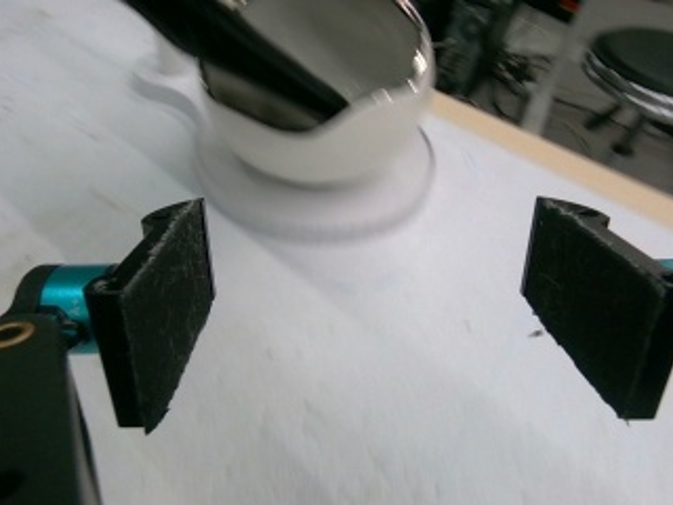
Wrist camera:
**What distance is there between point (150, 421) and point (608, 146) (cm)? Leave out the unit.**
184.1

**What distance is there between point (167, 365) and the bowl at (316, 148) (cm)? Leave out the unit.**
17.0

**What distance is there between point (388, 243) and point (70, 245) (cm)? Leave out the unit.**
18.3

**What distance is there between point (556, 438) and point (423, 287) (cm)? Leave out the unit.**
9.9

**What is the depth value of the bowl at (316, 148) (cm)? Leave out the unit.**
23.6

